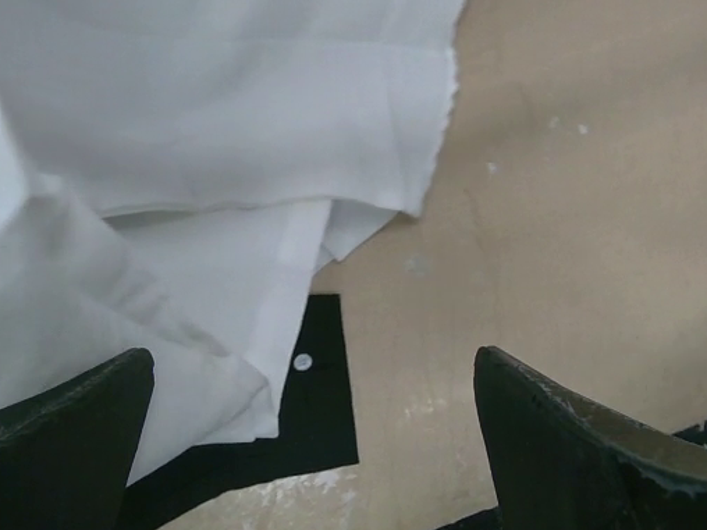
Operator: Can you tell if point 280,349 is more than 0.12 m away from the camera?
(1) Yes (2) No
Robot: 1
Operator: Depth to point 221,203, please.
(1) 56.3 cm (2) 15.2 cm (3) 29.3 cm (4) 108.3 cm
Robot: 3
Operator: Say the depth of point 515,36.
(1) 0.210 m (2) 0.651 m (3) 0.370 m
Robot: 3
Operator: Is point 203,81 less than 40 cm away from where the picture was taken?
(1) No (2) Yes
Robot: 2
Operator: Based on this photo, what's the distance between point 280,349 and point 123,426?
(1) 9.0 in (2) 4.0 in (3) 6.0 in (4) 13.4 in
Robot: 3
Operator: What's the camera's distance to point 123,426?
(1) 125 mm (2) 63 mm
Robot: 1
